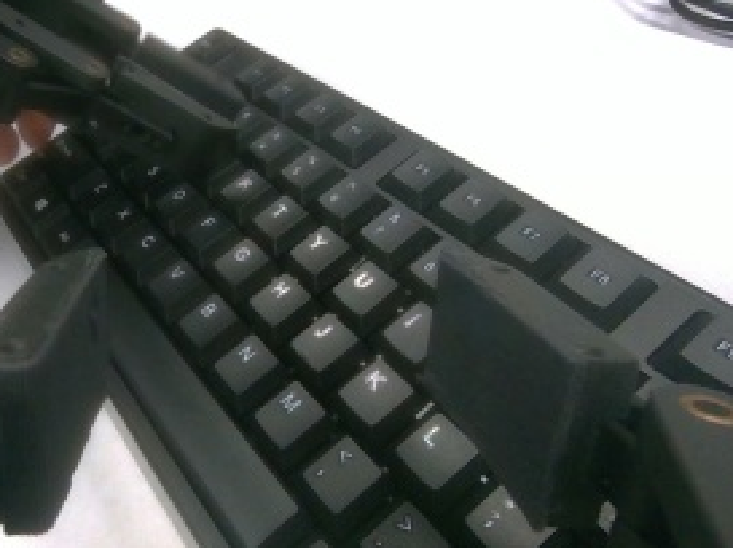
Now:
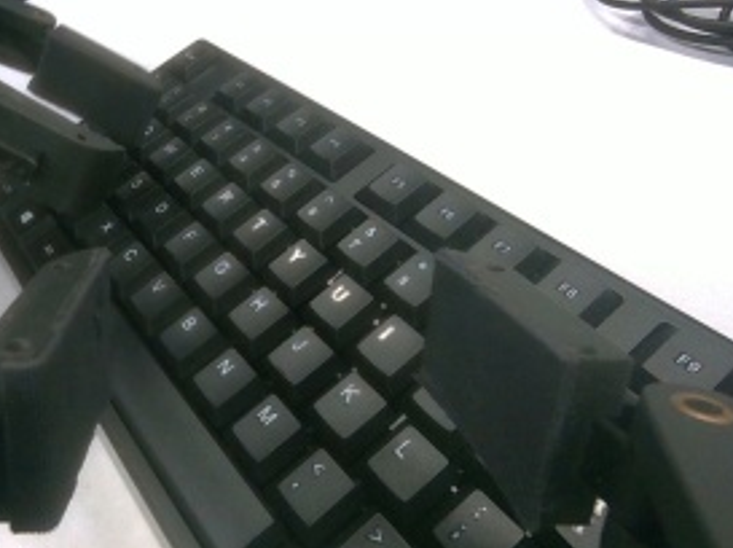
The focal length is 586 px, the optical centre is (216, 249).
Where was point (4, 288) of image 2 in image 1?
[14, 277]
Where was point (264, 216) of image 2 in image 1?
[284, 202]
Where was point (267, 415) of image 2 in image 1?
[290, 401]
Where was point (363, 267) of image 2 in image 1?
[388, 253]
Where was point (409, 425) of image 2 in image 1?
[437, 412]
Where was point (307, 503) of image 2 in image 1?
[333, 491]
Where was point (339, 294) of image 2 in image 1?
[363, 280]
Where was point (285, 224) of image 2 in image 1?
[306, 211]
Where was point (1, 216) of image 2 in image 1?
[15, 203]
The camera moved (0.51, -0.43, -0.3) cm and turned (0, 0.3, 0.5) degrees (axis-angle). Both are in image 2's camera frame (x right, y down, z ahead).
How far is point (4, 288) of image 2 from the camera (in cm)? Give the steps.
Match in image 1: (14, 277)
Lens distortion: small
Corrected for the turn = (14, 277) rotated by (0, -0.3, -0.5) degrees = (11, 279)
Disparity in y = 279 − 288 = -9 px, too small to triangulate
Depth by eye ≈ 23.2 cm
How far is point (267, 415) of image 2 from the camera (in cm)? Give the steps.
Match in image 1: (290, 401)
Lens distortion: small
Corrected for the turn = (290, 401) rotated by (0, -0.3, -0.5) degrees = (288, 400)
Disparity in x = 288 − 267 = 21 px
Pixels from centre = 288 − 216 = 72 px
Depth = (focal length × move right − pixels from centre × move ahead) ÷ disparity = (586 × 0.51 − 72 × (-0.3)) ÷ 21 = (298.86 − (-21.6)) ÷ 21 = 320.46 ÷ 21 = 15.3 cm
